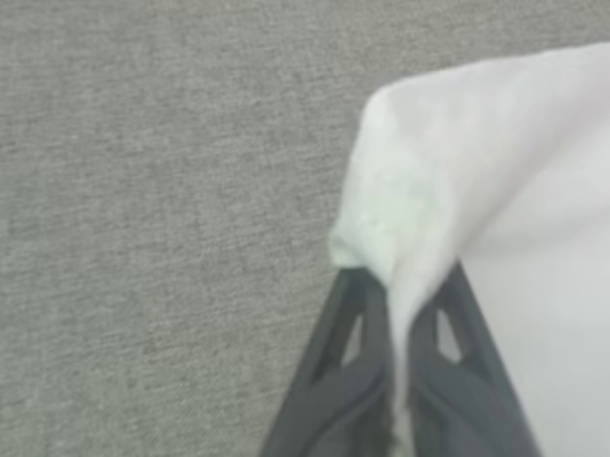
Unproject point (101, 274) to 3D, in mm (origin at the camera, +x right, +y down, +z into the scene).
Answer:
(-48, 11, 192)

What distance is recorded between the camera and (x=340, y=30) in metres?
0.23

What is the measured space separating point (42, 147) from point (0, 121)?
16mm

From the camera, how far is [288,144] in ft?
0.69

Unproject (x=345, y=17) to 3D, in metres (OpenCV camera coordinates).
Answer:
(0.012, -0.066, 0.236)

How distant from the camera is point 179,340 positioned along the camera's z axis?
18.2 cm

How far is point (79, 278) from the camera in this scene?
0.19 m

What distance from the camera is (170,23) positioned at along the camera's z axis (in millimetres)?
235

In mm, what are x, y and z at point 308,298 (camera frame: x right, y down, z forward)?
(1, 17, 187)

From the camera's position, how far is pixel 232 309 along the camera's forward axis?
7.33 inches

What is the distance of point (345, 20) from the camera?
23.6cm

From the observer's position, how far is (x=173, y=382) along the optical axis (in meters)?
0.18

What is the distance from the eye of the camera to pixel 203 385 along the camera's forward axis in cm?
17.7
